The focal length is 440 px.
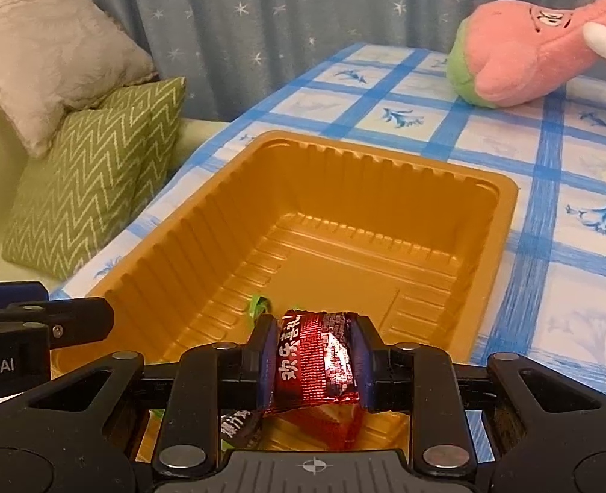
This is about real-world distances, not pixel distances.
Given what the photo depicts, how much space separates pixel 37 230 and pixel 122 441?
3.050ft

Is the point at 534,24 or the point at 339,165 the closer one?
the point at 339,165

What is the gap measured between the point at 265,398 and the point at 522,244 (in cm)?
30.4

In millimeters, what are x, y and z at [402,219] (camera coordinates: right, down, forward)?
(78, -21, 346)

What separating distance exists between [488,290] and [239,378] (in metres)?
0.176

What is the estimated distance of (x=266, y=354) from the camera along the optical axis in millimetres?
105

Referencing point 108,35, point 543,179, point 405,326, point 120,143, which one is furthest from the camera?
point 108,35

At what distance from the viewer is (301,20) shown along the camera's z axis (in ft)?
2.720

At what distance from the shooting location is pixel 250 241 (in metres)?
0.364

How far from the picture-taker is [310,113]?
0.542 meters

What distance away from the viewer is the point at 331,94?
57.9 cm

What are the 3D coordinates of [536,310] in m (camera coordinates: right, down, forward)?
(0.164, 0.047, 0.286)

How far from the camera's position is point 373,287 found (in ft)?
1.069

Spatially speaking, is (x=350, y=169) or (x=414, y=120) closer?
(x=350, y=169)

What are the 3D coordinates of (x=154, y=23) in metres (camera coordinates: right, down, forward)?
(-0.376, -0.553, 0.987)

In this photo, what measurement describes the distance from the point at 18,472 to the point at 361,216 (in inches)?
13.07

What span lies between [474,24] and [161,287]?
0.452 metres

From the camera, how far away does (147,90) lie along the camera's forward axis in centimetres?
92.5

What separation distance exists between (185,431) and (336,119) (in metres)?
0.493

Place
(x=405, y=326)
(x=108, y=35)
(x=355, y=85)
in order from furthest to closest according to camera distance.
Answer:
(x=108, y=35) > (x=355, y=85) > (x=405, y=326)

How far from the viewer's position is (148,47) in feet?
3.539

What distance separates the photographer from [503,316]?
0.287 meters

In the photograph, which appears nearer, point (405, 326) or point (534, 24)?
point (405, 326)
